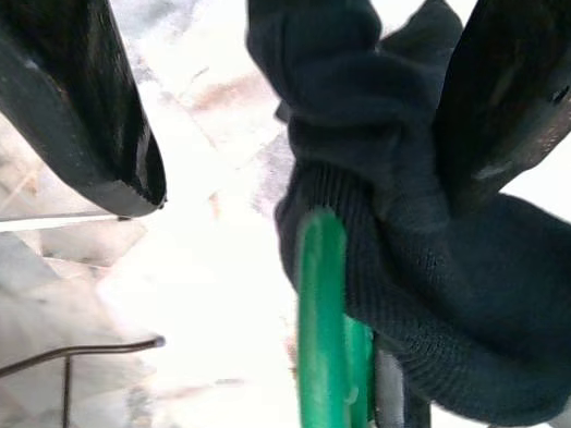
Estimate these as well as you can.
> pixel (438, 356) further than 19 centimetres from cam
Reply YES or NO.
NO
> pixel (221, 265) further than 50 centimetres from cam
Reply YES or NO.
YES
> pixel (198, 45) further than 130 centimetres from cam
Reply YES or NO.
NO
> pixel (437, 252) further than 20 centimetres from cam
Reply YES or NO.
NO
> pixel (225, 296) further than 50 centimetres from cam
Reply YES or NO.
YES
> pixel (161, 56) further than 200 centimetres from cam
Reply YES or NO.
NO
